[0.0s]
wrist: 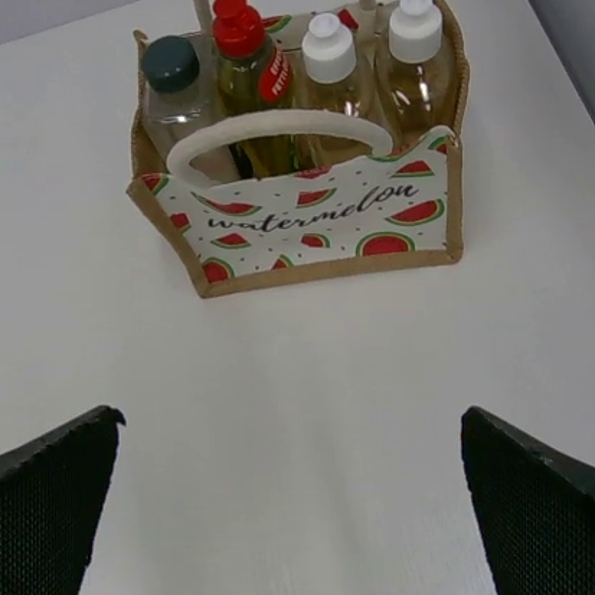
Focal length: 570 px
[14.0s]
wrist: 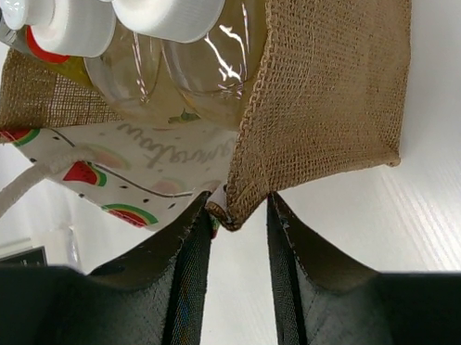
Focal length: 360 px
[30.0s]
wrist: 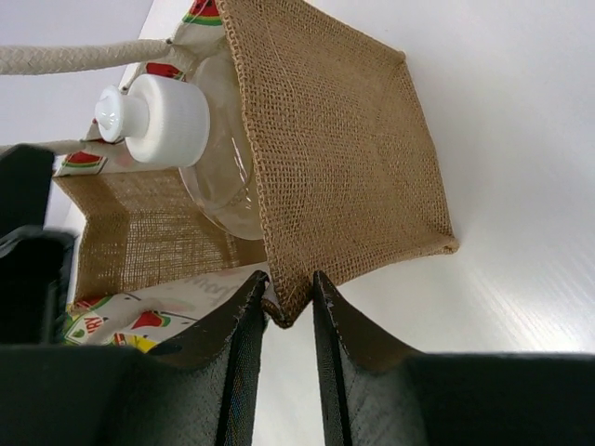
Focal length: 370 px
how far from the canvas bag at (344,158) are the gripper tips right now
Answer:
The Euclidean distance from the gripper fingertips to the canvas bag at (344,158) is 59 millimetres.
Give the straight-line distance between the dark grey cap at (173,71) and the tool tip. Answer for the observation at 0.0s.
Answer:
The Euclidean distance from the gripper fingertips to the dark grey cap at (173,71) is 277 millimetres.
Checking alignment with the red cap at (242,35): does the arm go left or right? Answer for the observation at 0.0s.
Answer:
The red cap at (242,35) lies to the gripper's left.
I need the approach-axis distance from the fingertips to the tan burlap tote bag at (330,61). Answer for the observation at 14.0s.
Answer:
The fingertips would come level with the tan burlap tote bag at (330,61) after a forward move of 38 millimetres.
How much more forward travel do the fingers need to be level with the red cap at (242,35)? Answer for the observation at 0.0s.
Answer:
The forward offset of the red cap at (242,35) from the gripper's fingertips along the gripper's pointing direction is 263 millimetres.
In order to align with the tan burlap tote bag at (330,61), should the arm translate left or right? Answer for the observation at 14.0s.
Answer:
To center on the tan burlap tote bag at (330,61), the arm must translate right.
